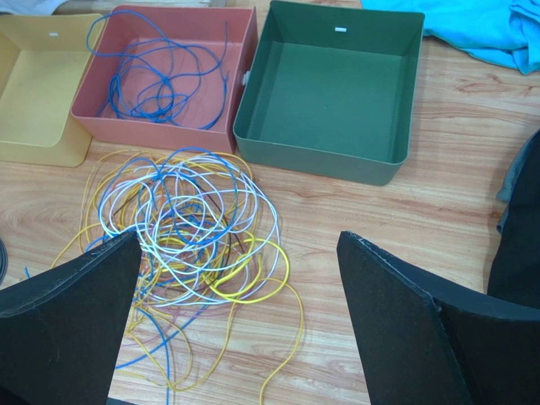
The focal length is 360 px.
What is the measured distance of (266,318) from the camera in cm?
37.7

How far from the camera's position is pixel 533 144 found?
0.397 metres

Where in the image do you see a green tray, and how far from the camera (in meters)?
[327,93], 0.473 meters

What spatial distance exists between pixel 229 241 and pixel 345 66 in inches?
10.99

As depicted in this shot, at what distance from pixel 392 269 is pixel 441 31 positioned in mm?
473

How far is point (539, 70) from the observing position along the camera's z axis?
468 millimetres

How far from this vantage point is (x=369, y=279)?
11.4 centimetres

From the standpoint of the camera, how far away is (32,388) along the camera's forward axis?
7.0 centimetres

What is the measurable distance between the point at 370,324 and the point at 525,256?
322 millimetres

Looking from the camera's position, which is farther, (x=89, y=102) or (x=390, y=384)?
(x=89, y=102)

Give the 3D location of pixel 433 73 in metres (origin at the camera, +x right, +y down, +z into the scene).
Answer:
(0.206, -0.163, 0.476)

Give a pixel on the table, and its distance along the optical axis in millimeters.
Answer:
(424, 194), 419 millimeters

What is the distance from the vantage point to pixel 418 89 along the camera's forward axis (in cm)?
46.9

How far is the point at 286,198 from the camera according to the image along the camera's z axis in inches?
16.68

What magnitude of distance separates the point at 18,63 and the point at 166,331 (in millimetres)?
470

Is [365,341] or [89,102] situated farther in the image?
[89,102]

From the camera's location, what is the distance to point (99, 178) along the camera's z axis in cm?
44.4

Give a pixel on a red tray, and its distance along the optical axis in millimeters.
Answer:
(154, 135), 420 millimeters

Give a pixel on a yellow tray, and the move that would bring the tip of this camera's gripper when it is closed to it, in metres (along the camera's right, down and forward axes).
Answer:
(23, 97), offset (-0.347, -0.170, 0.347)

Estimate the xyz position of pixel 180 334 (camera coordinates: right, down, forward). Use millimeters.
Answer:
(-94, 139, 373)

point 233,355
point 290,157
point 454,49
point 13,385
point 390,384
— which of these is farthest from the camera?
point 454,49
